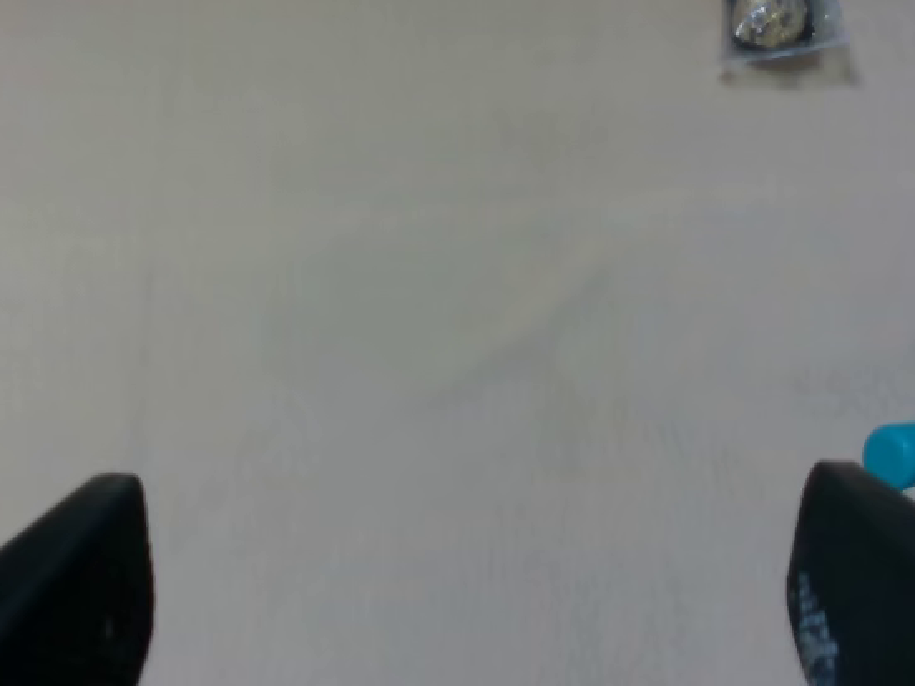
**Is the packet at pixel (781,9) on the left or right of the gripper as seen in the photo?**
Right, that's it.

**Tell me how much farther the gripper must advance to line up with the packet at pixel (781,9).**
Roughly 36.8 centimeters ahead of the tips.

